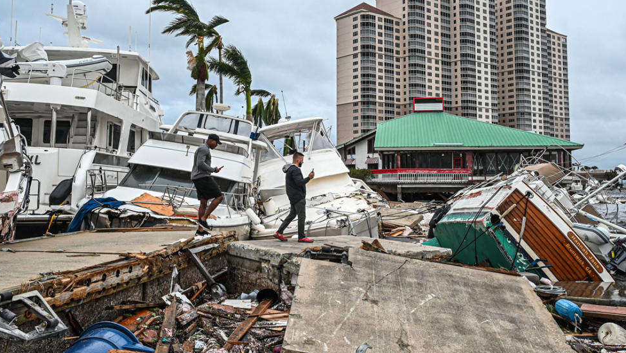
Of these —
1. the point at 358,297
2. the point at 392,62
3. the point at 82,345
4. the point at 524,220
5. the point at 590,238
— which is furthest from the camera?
the point at 392,62

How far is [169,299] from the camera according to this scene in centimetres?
499

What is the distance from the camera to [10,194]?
223 inches

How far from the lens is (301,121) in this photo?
49.2 feet

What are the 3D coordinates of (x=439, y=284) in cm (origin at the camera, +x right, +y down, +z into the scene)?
(129, 110, 449)

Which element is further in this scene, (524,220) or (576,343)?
(524,220)

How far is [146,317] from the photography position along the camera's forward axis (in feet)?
14.9

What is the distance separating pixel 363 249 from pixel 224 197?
557 cm

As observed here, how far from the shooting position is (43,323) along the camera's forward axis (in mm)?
2975

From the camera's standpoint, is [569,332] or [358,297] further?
[569,332]

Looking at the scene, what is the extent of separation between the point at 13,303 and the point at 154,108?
16.9 metres

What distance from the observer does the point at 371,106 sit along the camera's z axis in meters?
76.2

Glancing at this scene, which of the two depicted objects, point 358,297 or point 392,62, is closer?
point 358,297

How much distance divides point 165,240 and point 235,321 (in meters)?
2.17

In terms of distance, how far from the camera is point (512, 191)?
9.28 m

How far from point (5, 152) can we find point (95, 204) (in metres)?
2.41

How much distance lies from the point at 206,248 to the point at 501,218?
625cm

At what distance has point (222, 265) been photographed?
664 centimetres

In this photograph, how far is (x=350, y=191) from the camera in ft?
47.5

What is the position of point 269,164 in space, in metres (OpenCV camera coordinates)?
(-1.47, -0.42, 14.67)

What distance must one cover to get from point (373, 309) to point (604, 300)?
4378mm

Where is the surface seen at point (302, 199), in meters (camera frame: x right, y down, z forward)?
(-0.20, 0.40, 7.59)

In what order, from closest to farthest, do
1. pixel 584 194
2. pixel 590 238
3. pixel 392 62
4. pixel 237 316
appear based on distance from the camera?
pixel 237 316
pixel 590 238
pixel 584 194
pixel 392 62
